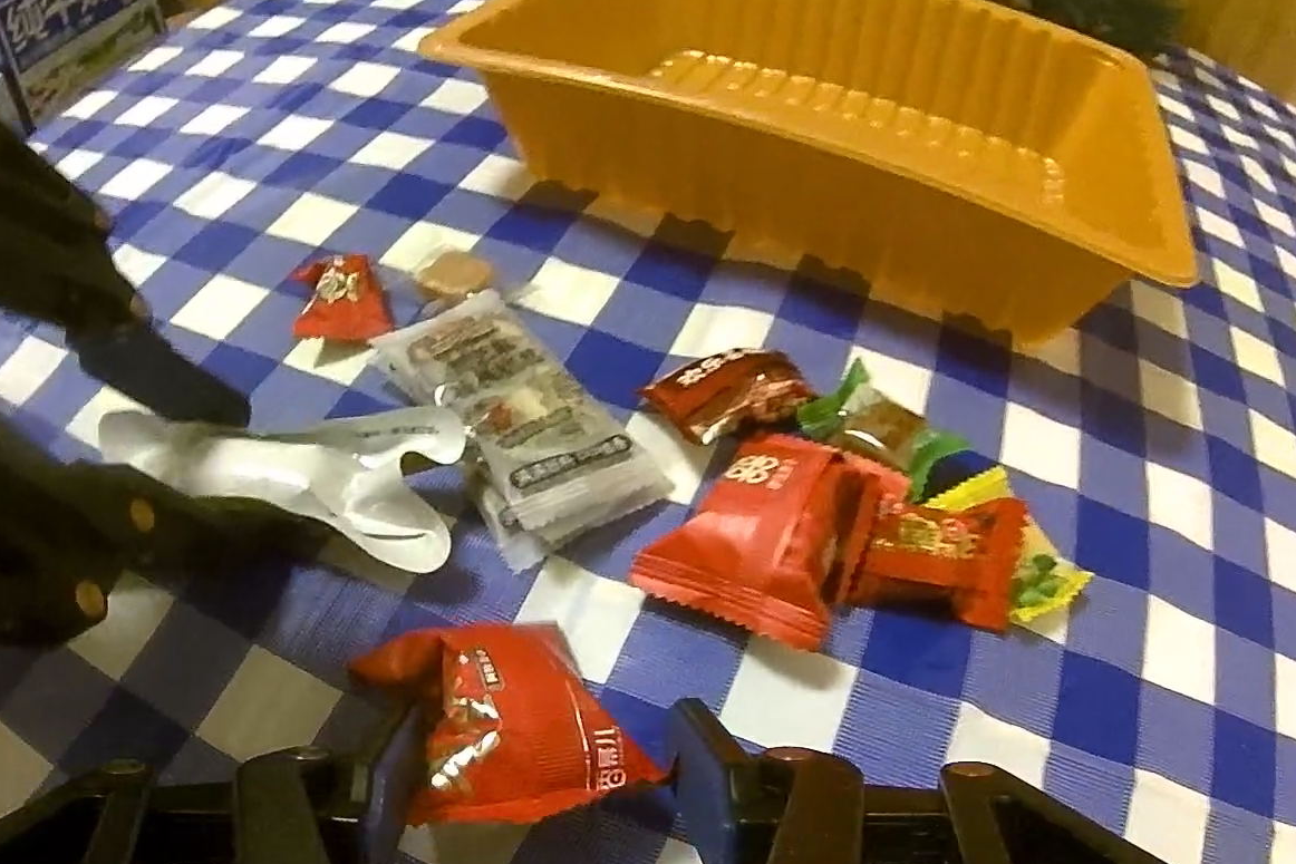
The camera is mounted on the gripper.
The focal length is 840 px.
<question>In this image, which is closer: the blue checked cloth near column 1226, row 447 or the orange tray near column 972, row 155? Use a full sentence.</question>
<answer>In the comparison between the blue checked cloth near column 1226, row 447 and the orange tray near column 972, row 155, the closer to the camera is the blue checked cloth.</answer>
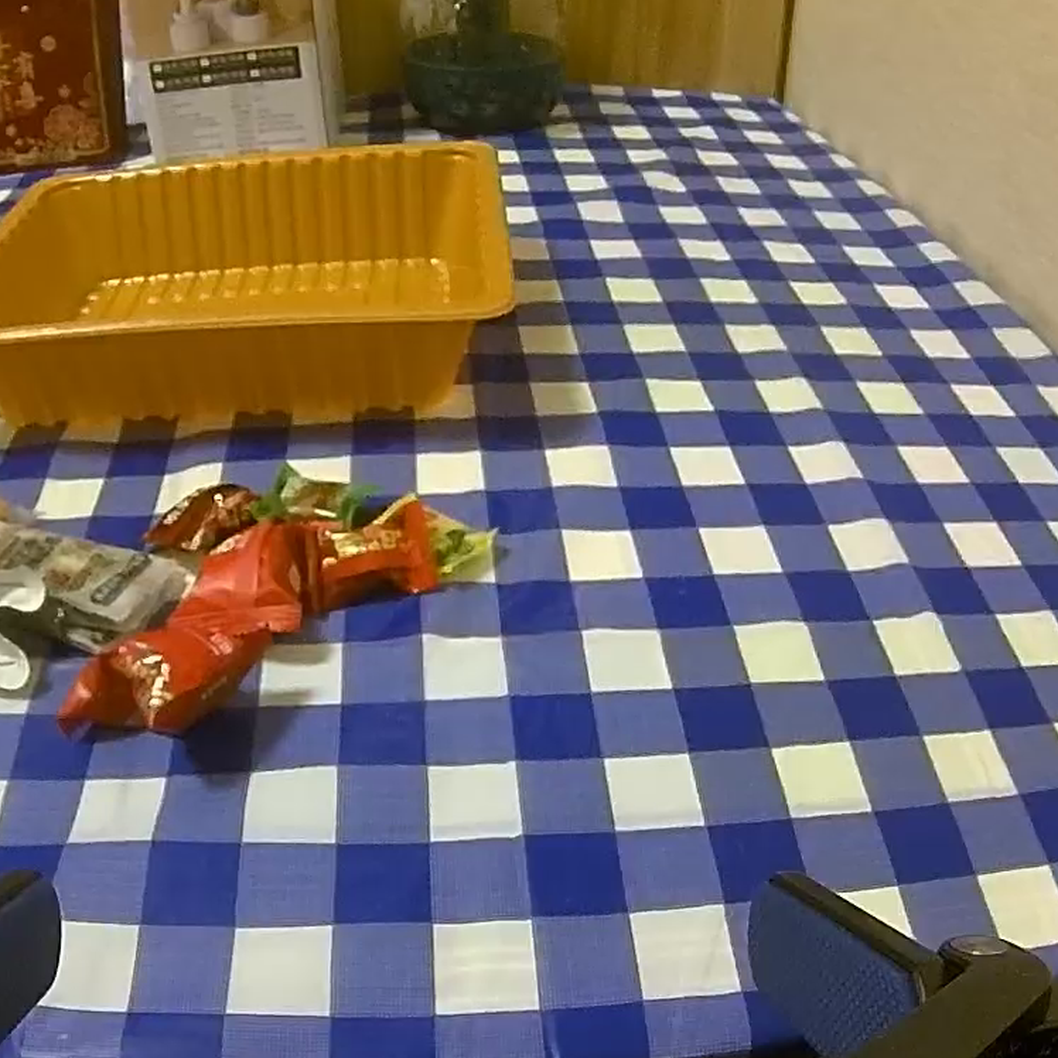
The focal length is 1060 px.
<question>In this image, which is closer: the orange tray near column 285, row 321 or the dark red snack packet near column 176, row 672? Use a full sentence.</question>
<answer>In the comparison between the orange tray near column 285, row 321 and the dark red snack packet near column 176, row 672, the closer to the camera is the dark red snack packet.</answer>
